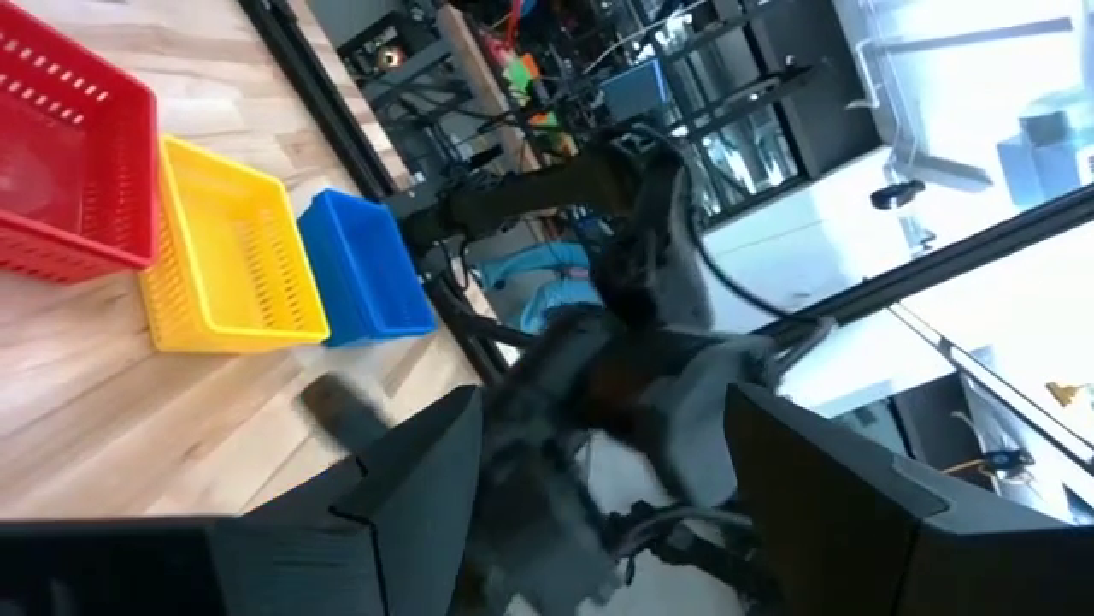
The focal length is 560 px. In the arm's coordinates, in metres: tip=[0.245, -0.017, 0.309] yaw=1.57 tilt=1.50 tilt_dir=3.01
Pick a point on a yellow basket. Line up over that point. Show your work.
Yellow basket: pixel (233, 302)
Spot straight below the gripper: left of the image
Offset right in the image: about -0.006 m (as if seen from straight overhead; perspective puts the point's pixel right of the landing spot)
Offset up in the image: about 0.317 m
Image right, in the arm's axes = (cos(yaw), sin(yaw)) = (cos(1.57), sin(1.57)) = (0.001, 1.000)
Image up, in the arm's axes = (-sin(yaw), cos(yaw)) = (-1.000, 0.001)
Move = offset right * image right + offset up * image up = -0.006 * (0.001, 1.000) + 0.317 * (-1.000, 0.001) = (-0.317, -0.006) m
Goal = tip + move = (0.245, -0.017) + (-0.317, -0.006) = (-0.072, -0.023) m
Distance to move = sqrt((-0.317)^2 + (-0.006)^2) = 0.317 m
Already lined up (within 0.02 m)? 0.317 >= 0.02, so no
